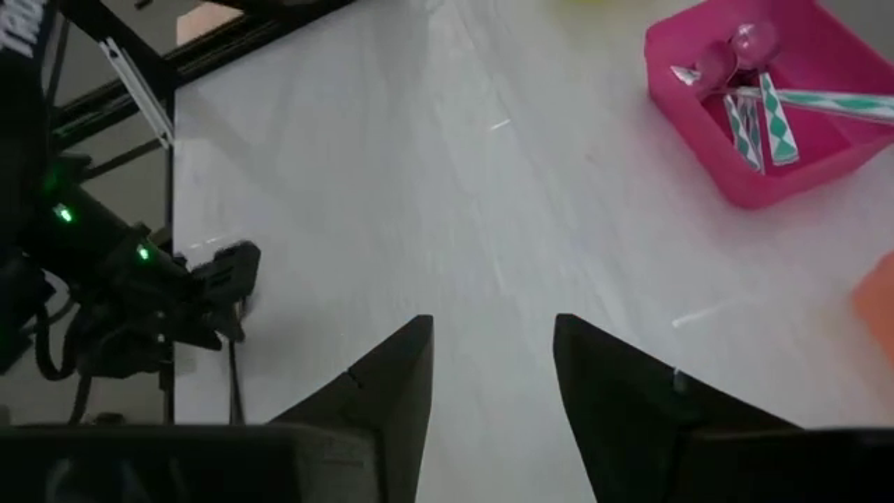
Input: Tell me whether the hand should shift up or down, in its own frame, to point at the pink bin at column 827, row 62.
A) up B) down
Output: A
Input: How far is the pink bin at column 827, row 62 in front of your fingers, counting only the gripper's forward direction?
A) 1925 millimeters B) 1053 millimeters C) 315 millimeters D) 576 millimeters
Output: C
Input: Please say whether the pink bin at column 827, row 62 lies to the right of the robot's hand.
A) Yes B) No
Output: A
